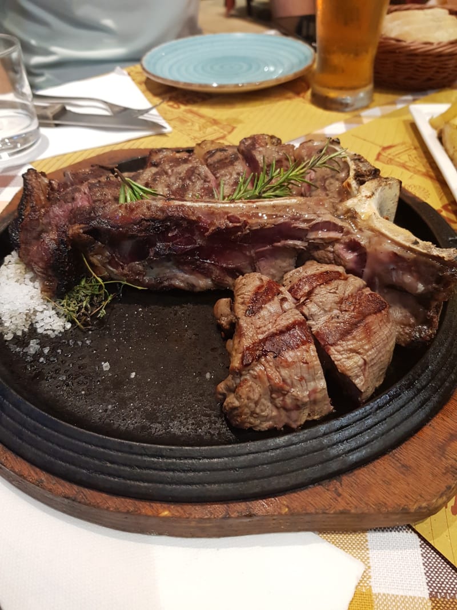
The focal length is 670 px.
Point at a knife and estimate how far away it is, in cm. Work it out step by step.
Pixel: (93, 119)
Opposite edges: (37, 113), (165, 128)
Size in pixels = sqrt((165 - 37)^2 + (128 - 113)^2) = 129 px
Actual size ≈ 12.7 cm
Distance = focal length * actual size / size in pixels = 670 * 12.7 / 129 = 66.0 cm
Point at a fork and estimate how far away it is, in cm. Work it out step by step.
Pixel: (108, 104)
Opposite edges: (33, 97), (159, 106)
Size in pixels = sqrt((159 - 33)^2 + (106 - 97)^2) = 126 px
Actual size ≈ 13.0 cm
Distance = focal length * actual size / size in pixels = 670 * 13.0 / 126 = 69.1 cm
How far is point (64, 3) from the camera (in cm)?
79.3
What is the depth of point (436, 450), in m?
0.396
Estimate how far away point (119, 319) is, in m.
0.473
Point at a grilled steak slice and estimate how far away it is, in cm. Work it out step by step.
Pixel: (271, 361)
Opposite edges: (257, 273), (281, 427)
Size in pixels = sqrt((281 - 257)^2 + (427 - 273)^2) = 156 px
Actual size ≈ 9.4 cm
Distance = focal length * actual size / size in pixels = 670 * 9.4 / 156 = 40.4 cm
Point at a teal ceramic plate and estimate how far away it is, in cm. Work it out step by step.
Pixel: (228, 62)
Opposite edges: (141, 65), (313, 58)
Size in pixels = sqrt((313 - 141)^2 + (65 - 58)^2) = 172 px
Actual size ≈ 19.0 cm
Distance = focal length * actual size / size in pixels = 670 * 19.0 / 172 = 74.0 cm
